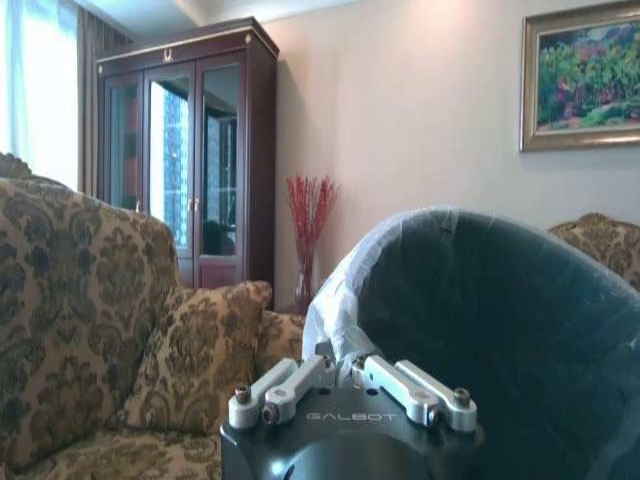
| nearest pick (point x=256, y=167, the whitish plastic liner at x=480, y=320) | The whitish plastic liner at x=480, y=320. |
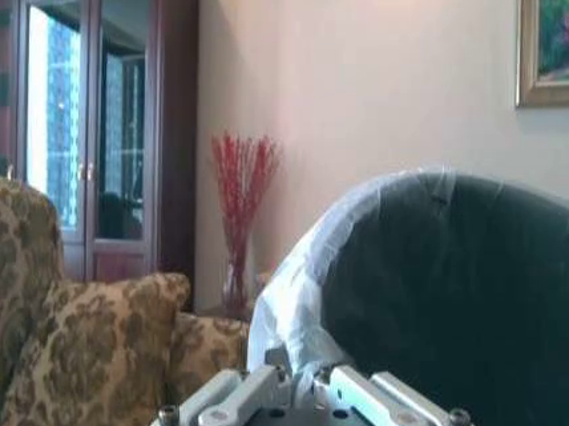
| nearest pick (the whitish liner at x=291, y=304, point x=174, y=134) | The whitish liner at x=291, y=304. |
